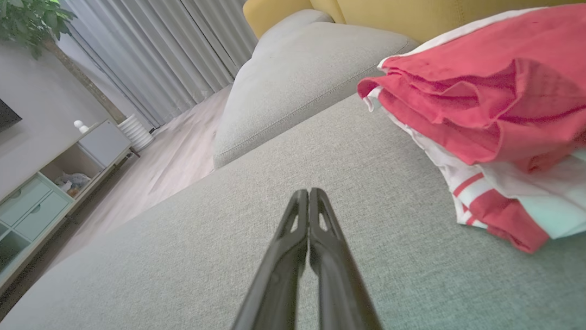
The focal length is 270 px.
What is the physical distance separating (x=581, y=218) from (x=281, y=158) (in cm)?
26.6

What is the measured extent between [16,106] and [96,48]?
1.32 metres

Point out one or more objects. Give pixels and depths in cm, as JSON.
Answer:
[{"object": "cabinet", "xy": [23, 204], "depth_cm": 175.3}, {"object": "plant", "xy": [18, 7], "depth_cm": 234.9}]

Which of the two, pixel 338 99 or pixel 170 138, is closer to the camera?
pixel 338 99

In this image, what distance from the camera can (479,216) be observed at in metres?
0.14

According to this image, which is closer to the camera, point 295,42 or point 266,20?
point 295,42

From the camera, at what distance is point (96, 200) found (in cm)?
240.2

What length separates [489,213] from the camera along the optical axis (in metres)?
0.13

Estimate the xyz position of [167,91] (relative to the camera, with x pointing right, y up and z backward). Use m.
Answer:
(-1.627, 0.947, -3.573)

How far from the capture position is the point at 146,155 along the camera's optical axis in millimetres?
2779

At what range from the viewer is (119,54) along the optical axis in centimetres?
333.3

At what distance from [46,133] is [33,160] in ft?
1.02

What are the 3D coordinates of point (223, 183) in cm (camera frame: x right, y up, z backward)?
(-9.2, -2.5, -36.2)

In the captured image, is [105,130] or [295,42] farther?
[105,130]

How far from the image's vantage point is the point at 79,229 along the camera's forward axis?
6.570 feet

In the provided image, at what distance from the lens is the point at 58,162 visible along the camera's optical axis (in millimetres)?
2377

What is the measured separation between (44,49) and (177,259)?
12.085 ft

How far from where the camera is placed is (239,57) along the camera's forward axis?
3.41 meters
